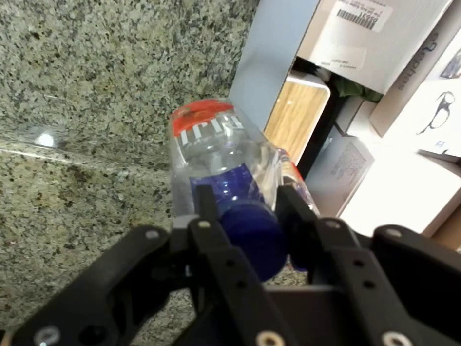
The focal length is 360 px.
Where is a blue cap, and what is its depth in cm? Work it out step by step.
Location: (250, 223)
Endpoints: (233, 204), (283, 266)
Apparent size = √((283 - 233)² + (266 - 204)²) = 80 px
Actual size ≈ 3.3 cm
Depth = focal length × actual size / apparent size = 360 × 3.3 / 80 = 14.8 cm
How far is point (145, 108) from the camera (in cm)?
64.1
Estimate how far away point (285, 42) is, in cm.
37.3
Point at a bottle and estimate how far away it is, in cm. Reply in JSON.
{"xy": [226, 157], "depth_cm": 19.2}
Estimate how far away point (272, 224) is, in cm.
14.8
